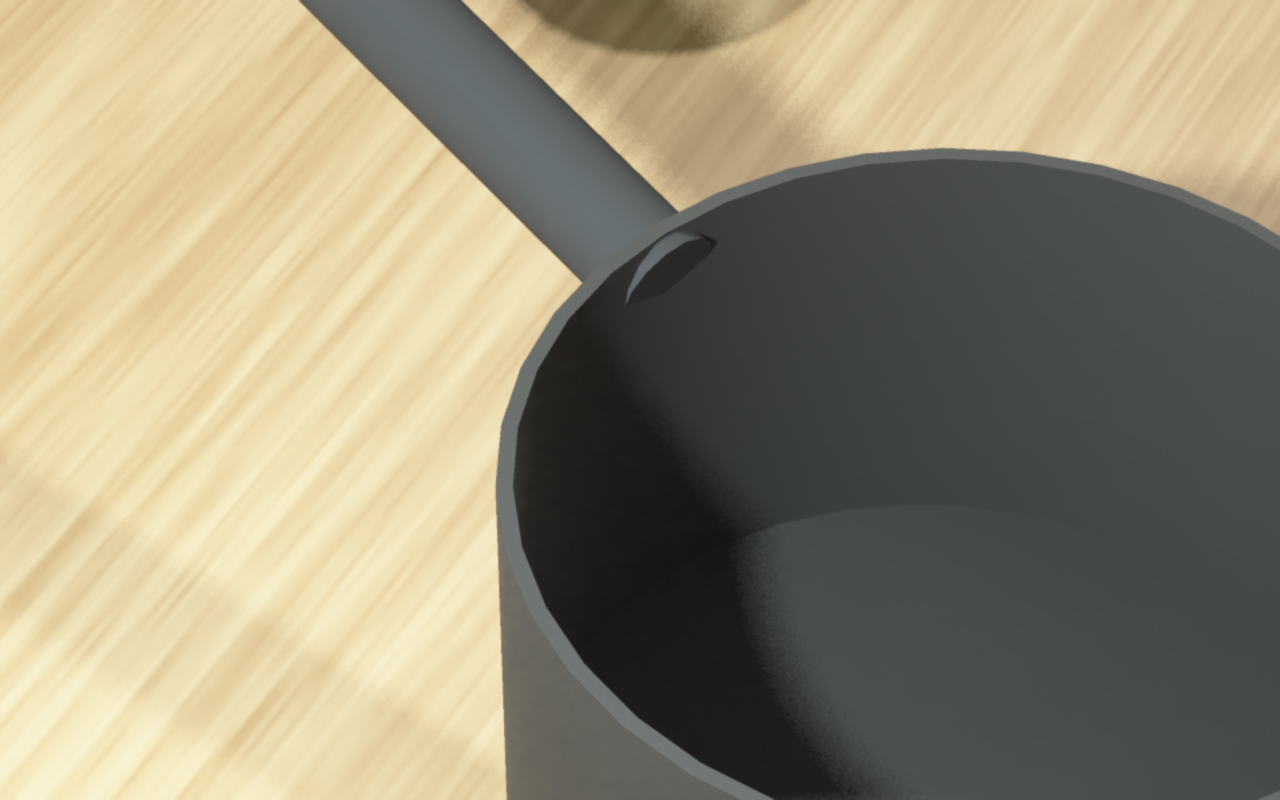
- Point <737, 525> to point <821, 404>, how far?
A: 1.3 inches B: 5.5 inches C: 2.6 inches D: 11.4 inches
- A
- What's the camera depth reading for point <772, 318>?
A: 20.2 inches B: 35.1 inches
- B
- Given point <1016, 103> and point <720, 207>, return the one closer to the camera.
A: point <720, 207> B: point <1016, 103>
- A
